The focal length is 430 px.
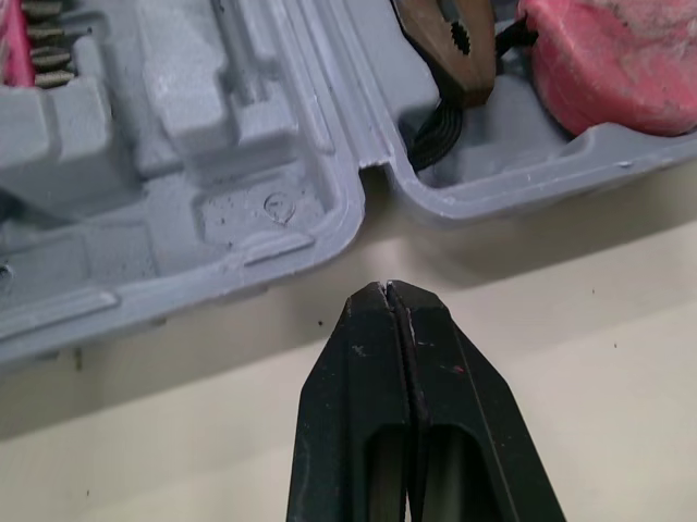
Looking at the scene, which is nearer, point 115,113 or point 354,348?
point 354,348

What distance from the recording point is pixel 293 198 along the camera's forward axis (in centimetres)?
11.0

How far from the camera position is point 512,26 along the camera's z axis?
130 mm

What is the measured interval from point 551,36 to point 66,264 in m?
0.145

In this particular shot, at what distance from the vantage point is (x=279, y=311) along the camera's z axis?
0.368 feet

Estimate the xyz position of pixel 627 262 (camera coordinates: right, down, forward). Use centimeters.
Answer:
(7.8, 0.0, 11.9)

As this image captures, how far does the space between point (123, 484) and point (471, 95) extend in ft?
0.443

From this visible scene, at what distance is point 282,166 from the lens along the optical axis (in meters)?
0.113

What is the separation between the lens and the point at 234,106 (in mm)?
109

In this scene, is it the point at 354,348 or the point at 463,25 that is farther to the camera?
the point at 463,25

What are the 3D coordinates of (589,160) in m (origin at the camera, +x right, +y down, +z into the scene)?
(0.063, -0.027, 0.112)

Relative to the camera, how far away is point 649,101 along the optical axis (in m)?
0.113

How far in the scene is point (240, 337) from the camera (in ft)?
0.360

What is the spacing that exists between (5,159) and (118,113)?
1.08 inches

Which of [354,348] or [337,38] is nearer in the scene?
[354,348]

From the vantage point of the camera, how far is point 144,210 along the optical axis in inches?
4.31

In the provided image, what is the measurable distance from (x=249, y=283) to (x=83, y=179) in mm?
54

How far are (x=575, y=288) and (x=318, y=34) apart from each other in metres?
0.099

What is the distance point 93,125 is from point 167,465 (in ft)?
0.280

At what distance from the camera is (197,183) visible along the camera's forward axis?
0.111m

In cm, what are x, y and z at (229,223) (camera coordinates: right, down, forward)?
(-3.1, -1.0, 10.9)
